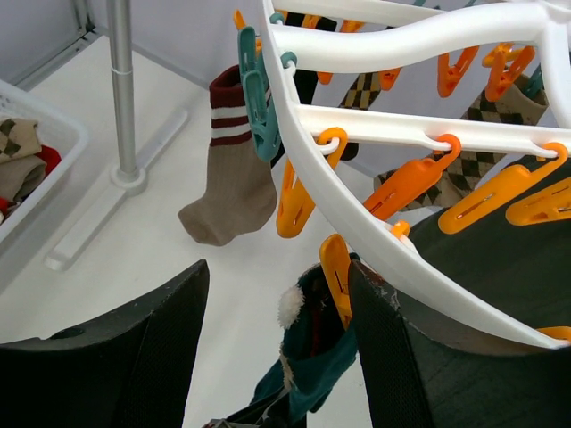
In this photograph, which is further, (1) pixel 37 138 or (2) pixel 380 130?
(1) pixel 37 138

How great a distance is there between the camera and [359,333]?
0.404 feet

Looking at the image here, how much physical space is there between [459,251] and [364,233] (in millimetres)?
484

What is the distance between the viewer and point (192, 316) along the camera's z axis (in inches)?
4.66

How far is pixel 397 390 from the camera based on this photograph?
84 mm

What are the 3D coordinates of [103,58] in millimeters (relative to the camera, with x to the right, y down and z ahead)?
(-378, -329, 716)

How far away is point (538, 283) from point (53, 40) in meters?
0.947

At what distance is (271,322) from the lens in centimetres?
57.1

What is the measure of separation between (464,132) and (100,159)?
24.29 inches

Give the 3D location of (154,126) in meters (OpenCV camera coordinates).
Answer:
(-0.254, -0.177, 0.678)

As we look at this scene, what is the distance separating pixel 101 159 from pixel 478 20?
1.976ft

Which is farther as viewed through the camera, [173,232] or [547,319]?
[173,232]

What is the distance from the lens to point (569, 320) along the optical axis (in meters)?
0.369

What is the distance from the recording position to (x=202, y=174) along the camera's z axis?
26.03 inches

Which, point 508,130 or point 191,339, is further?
point 508,130

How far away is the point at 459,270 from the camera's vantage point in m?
0.536

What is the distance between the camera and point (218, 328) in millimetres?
541

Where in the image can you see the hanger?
(357, 232)
